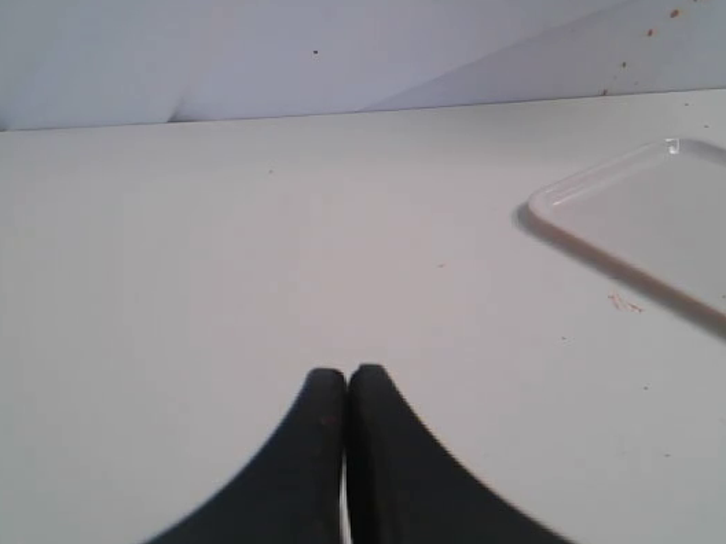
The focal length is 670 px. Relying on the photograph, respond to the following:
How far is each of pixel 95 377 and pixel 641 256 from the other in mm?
347

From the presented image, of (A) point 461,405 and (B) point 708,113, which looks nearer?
(A) point 461,405

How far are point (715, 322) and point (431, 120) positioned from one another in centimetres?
33.8

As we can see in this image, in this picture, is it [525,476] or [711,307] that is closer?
[525,476]

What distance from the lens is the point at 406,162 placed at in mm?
580

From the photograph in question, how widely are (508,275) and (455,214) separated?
8.3cm

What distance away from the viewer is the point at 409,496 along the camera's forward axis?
78 millimetres

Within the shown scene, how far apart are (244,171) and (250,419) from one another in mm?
288

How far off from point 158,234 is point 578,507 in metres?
0.342

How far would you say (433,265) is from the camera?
0.453 meters

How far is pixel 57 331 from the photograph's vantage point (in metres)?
0.413

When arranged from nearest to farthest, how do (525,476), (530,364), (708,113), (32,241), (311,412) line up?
(311,412) → (525,476) → (530,364) → (32,241) → (708,113)

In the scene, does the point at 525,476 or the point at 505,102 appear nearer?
the point at 525,476

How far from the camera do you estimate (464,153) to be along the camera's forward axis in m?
0.591

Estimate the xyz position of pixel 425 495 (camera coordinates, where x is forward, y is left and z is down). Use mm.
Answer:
(78, -7, 26)

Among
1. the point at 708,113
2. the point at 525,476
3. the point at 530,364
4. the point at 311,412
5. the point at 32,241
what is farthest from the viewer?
the point at 708,113

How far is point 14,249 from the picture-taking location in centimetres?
49.3

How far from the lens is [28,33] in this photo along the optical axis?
0.600 metres

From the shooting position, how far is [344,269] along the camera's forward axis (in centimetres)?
45.3

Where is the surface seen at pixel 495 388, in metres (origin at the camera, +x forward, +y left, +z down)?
(0.360, -0.070, 0.061)

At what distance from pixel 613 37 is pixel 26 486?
599mm

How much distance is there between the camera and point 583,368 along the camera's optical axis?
0.369m

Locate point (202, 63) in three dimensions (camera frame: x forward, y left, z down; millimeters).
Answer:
(631, 150, -196)
